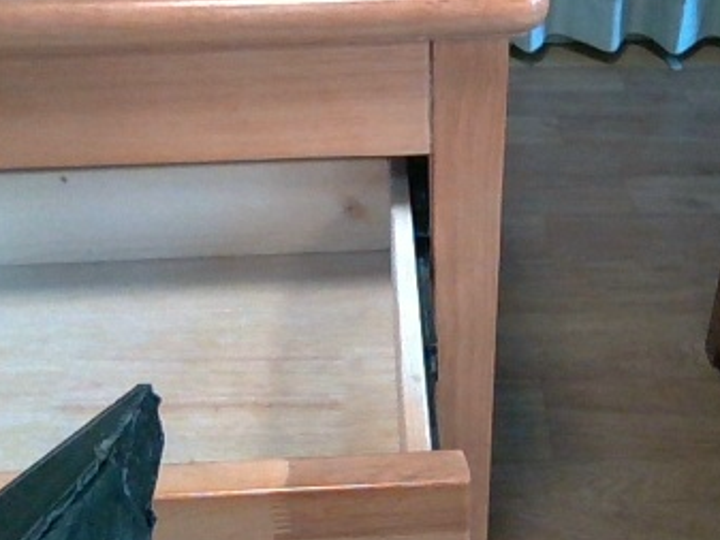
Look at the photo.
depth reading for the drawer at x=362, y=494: 0.266 m
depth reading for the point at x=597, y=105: 1.439 m
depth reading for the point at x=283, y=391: 0.450 m
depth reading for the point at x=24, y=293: 0.531 m
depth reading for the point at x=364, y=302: 0.506 m
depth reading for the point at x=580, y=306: 0.977 m
